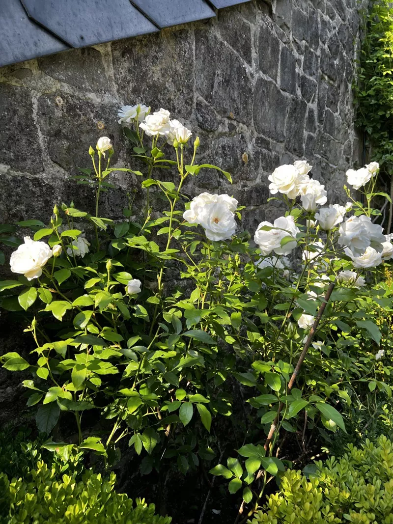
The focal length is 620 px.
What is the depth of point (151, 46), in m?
1.358
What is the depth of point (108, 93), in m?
1.264
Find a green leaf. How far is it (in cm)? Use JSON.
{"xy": [47, 417], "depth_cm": 100.9}
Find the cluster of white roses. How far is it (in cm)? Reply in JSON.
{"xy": [155, 123], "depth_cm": 118.4}
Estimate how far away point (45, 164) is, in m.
1.154
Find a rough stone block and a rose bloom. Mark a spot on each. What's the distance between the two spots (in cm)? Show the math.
Rough stone block: pixel (221, 77), depth ≈ 160.9 cm
Rose bloom: pixel (205, 201), depth ≈ 109.6 cm
Gap in the image plane ≈ 37.5 cm
Depth gap = 160.9 - 109.6 = 51.3 cm
Straight-line distance = sqrt(gap in the image plane^2 + depth gap^2) = sqrt(37.5^2 + 51.3^2) = 63.5 cm
